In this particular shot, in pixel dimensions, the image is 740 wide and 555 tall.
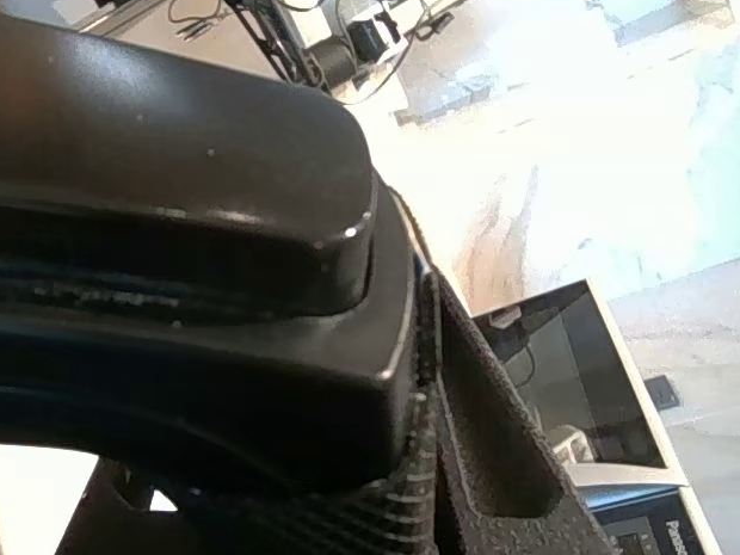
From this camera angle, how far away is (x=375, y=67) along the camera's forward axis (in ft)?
4.309

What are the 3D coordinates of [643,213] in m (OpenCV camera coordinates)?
(0.482, -0.114, 1.477)

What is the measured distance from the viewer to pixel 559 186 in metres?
1.483

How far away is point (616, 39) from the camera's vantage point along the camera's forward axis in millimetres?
1850

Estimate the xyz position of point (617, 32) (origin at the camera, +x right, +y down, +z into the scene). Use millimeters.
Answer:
(543, -547, 1848)

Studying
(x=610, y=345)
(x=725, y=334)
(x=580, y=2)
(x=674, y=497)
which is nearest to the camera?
(x=674, y=497)

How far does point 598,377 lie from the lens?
2.217ft

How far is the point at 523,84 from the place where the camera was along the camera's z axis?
5.899 feet

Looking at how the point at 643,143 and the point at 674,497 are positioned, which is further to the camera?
the point at 643,143

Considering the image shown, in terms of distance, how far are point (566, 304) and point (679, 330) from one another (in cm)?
63.0

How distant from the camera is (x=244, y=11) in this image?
116.9cm

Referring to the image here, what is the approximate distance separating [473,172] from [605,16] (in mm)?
615

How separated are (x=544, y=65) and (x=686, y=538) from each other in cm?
153.1

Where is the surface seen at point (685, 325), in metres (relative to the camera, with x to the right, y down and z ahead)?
(0.513, 0.081, 1.367)

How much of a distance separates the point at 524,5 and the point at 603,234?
2.119ft

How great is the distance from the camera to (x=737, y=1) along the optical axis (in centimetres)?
169.3

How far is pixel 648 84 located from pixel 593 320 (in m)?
0.794

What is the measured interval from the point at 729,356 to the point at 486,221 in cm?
47.5

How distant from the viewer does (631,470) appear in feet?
1.814

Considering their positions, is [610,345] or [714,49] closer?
[610,345]

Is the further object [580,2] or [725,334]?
[580,2]

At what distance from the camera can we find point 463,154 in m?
1.494

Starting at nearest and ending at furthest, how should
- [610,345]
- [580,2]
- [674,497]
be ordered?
[674,497], [610,345], [580,2]
